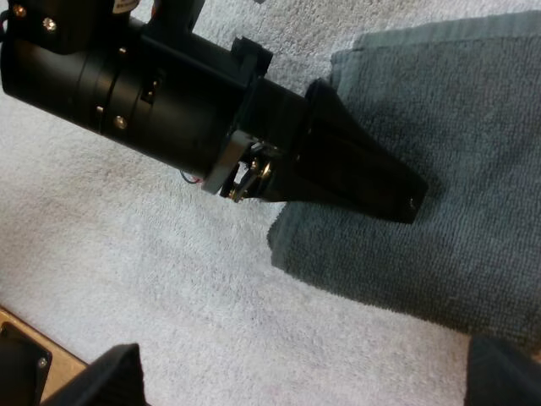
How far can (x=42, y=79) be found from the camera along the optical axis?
217 millimetres

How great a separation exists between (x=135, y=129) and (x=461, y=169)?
0.532ft

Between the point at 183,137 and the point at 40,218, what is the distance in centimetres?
30.8

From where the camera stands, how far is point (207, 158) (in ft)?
0.75

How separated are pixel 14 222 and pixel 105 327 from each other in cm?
16.8

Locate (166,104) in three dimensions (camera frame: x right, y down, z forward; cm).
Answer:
(-4.7, -4.5, 21.9)

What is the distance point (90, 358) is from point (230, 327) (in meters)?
0.14

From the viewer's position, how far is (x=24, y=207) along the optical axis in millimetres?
493

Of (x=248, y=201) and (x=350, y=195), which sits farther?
(x=248, y=201)

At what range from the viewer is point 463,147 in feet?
0.88

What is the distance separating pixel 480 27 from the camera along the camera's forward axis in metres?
0.28

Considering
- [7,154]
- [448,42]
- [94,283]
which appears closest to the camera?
[448,42]

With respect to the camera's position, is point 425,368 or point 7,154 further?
point 7,154

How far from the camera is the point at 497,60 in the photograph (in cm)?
26.6

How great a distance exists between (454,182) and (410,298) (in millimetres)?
65

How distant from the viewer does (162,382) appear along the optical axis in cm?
36.9

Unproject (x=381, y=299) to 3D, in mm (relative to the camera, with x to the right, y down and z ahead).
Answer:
(57, 49, 281)

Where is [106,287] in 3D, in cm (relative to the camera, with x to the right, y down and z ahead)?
(-13.6, 6.1, 41.4)

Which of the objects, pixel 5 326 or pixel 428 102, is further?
pixel 5 326

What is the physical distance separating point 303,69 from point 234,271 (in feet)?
0.46

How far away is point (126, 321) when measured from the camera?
1.300ft

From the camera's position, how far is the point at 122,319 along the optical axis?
39.9 centimetres

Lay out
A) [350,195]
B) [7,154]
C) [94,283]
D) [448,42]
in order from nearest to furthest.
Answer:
[350,195] < [448,42] < [94,283] < [7,154]
